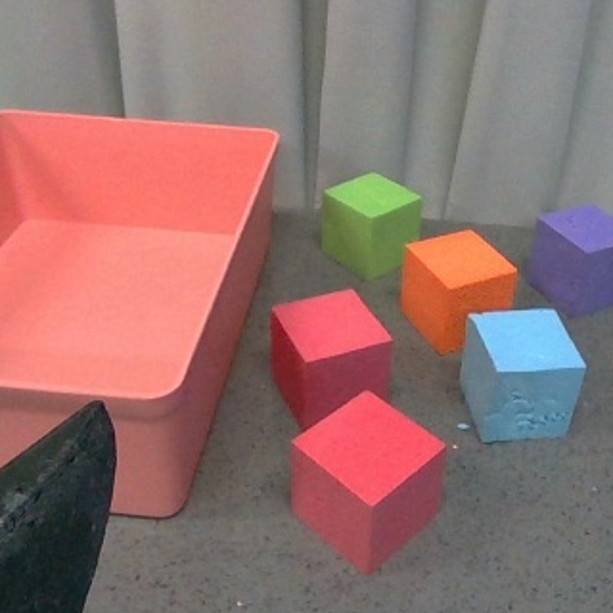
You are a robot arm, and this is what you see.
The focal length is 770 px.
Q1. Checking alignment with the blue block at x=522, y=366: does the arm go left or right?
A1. Right.

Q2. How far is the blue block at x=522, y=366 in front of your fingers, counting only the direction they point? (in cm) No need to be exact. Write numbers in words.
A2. Thirty centimetres.

